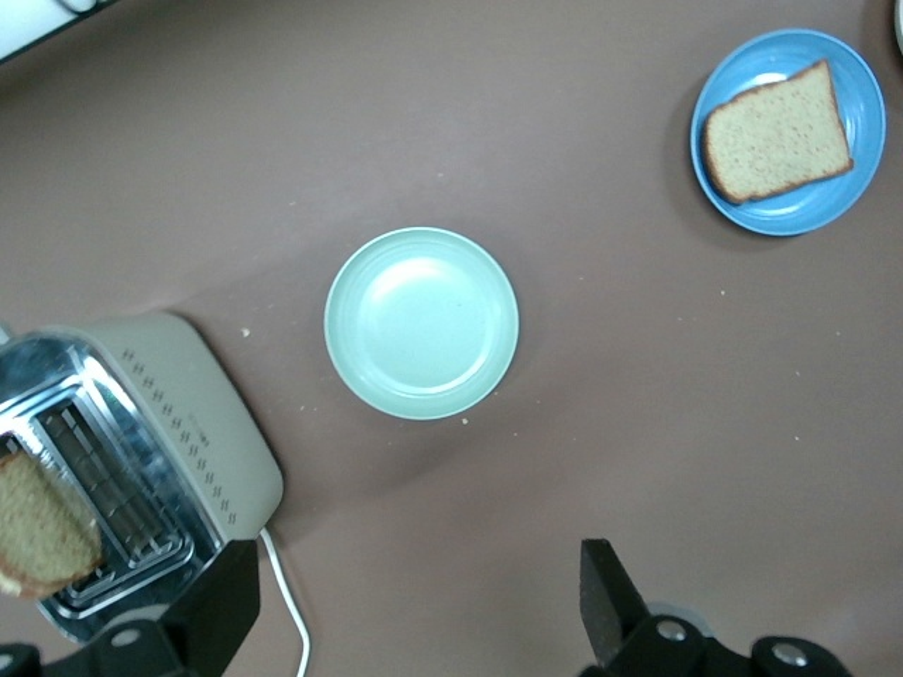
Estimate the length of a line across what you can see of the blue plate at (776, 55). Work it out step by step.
Actual span ≈ 20.3 cm
Edge pixels: (788, 30), (788, 234)
Span in the image = 234 - 30 = 204 px
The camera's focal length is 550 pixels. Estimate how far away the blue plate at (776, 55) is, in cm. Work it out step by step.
Distance from the camera = focal length · actual span / span in the image = 550 · 20.3 / 204 = 54.7 cm
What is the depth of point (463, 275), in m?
0.571
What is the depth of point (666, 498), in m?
0.624
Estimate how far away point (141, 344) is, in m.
0.461
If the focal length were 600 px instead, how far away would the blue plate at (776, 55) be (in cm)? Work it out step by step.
Distance from the camera = focal length · actual span / span in the image = 600 · 20.3 / 204 = 59.7 cm
